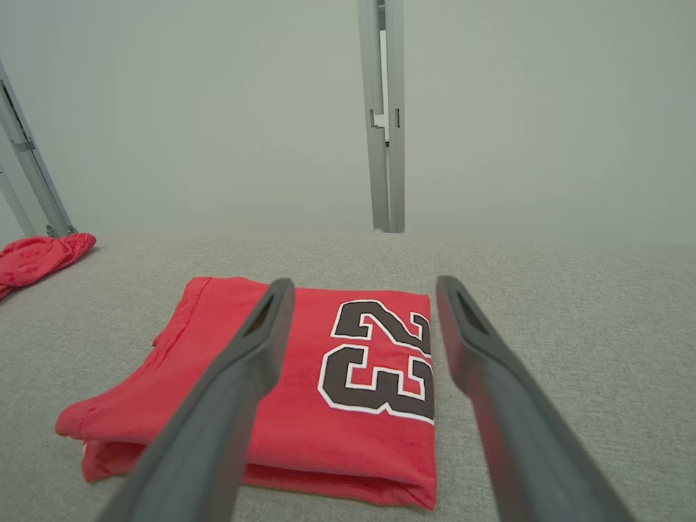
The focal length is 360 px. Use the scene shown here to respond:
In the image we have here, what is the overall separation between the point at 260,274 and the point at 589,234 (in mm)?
653

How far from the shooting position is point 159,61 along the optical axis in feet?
2.63

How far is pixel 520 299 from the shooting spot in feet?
1.08

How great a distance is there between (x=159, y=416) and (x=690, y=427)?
1.046ft

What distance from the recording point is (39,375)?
12.09 inches

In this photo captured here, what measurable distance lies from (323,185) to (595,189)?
553mm

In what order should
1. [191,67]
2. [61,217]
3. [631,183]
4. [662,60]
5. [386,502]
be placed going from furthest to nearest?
[61,217] > [191,67] > [631,183] > [662,60] > [386,502]

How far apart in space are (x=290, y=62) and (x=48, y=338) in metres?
0.64

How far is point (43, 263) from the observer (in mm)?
480

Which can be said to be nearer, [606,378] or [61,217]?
[606,378]

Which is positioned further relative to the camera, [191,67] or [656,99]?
[191,67]

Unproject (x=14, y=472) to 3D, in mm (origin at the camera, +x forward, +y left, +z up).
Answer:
(235, 229, -145)

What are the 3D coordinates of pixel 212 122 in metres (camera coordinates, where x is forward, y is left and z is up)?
(0.837, 0.318, 0.325)

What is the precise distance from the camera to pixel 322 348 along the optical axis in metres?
0.24

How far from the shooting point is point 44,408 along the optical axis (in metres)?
0.28

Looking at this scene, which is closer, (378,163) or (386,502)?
(386,502)

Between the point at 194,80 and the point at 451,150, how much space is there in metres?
0.59

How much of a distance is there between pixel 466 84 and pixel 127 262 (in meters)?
0.63

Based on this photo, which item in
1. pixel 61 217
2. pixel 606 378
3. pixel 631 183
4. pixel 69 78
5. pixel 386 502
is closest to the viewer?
pixel 386 502

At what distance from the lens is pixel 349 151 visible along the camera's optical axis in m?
0.78

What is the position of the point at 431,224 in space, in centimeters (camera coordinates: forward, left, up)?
(79.2, -18.6, 8.1)

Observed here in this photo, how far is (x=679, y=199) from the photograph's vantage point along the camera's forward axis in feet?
2.07

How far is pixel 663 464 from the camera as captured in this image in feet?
0.63
